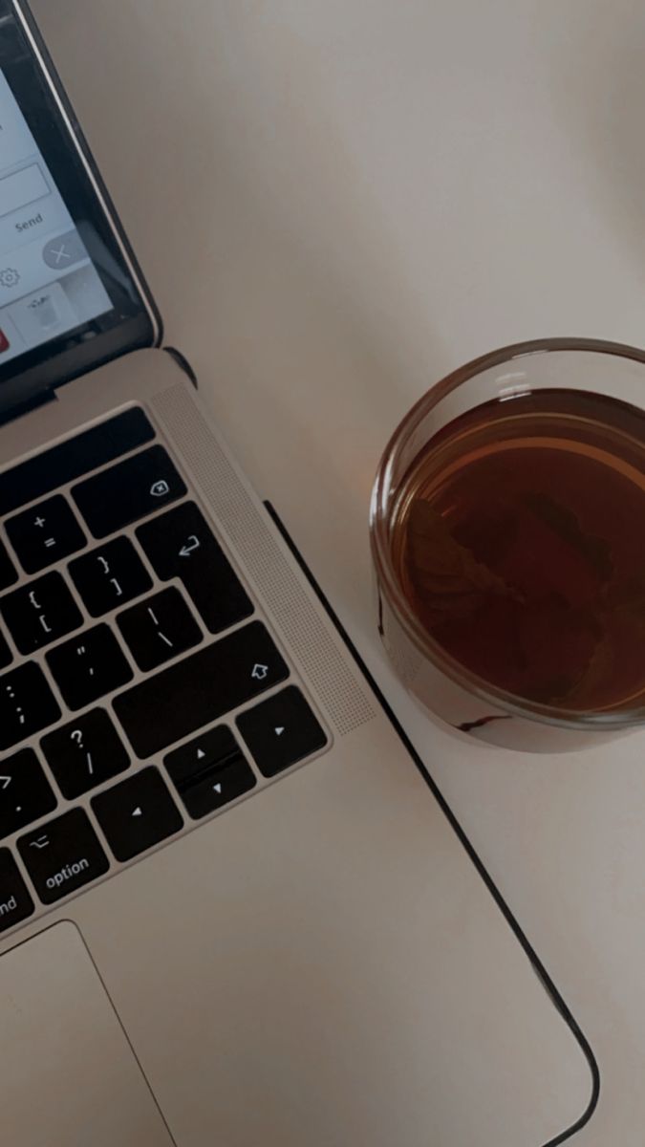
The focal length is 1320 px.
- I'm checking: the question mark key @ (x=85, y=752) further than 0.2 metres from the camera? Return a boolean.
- True
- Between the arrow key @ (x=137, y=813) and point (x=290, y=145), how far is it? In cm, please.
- 19.2 centimetres.
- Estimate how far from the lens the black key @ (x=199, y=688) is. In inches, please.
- 12.3 inches.
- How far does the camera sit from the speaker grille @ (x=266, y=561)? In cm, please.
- 32.6 centimetres.
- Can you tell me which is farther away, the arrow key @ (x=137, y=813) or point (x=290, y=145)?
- Point (x=290, y=145).
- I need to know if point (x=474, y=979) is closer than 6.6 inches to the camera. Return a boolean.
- False
